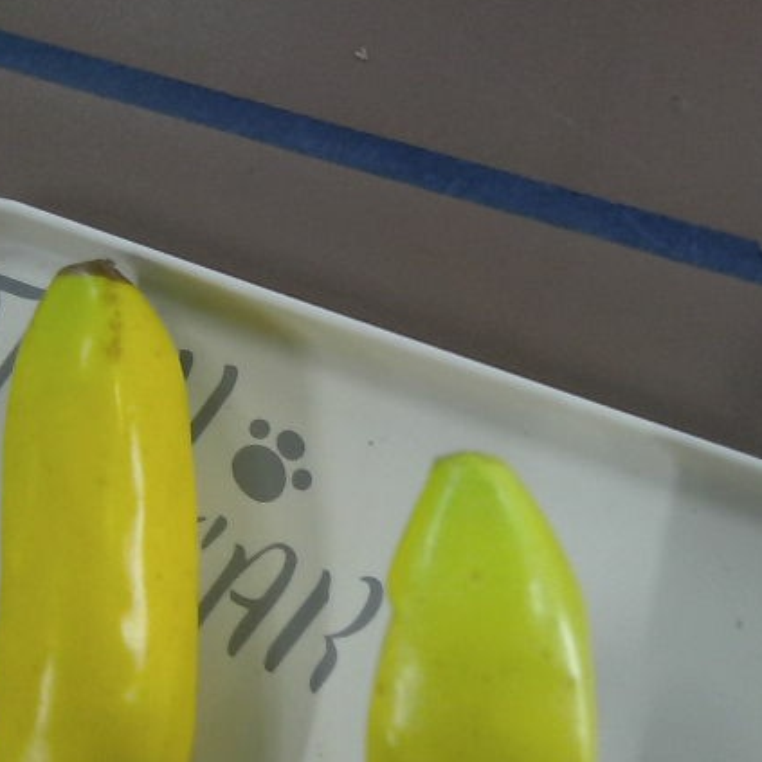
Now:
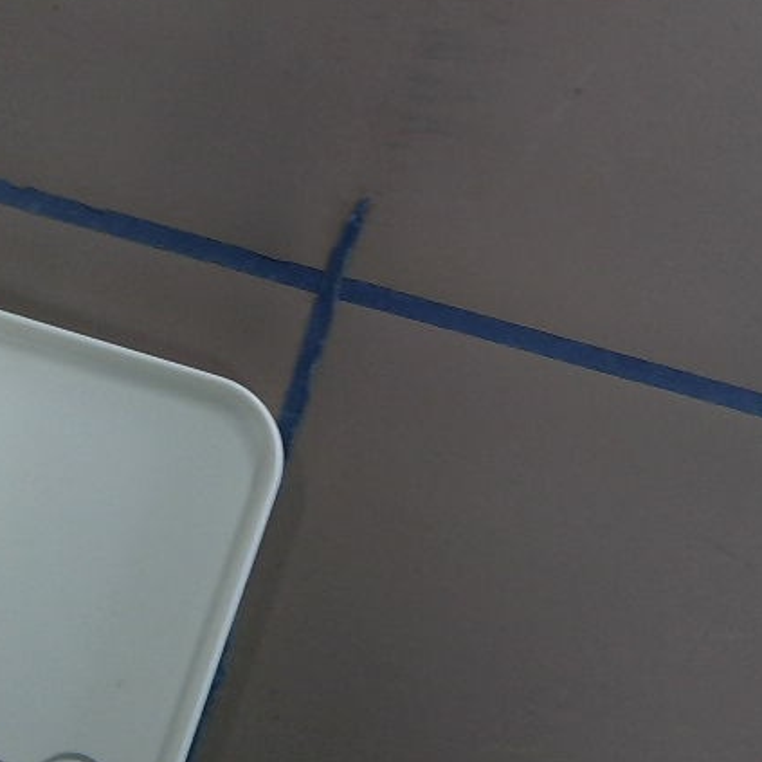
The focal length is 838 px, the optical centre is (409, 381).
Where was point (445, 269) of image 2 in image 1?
out of view
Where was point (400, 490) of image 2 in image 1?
out of view
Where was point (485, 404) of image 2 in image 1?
out of view
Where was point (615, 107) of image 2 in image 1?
out of view
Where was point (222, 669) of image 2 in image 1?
out of view
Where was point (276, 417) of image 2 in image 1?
out of view
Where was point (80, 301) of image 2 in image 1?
out of view
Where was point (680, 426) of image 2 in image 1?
out of view
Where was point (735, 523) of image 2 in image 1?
out of view
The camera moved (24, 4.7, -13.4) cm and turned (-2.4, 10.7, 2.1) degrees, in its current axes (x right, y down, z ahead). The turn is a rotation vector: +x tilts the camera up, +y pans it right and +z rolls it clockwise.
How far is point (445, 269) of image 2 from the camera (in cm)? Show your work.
In image 1: out of view, so can't triangulate
Depth by eye: about 35.3 cm
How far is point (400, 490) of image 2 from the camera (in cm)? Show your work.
In image 1: out of view, so can't triangulate
Depth by eye: about 34.6 cm
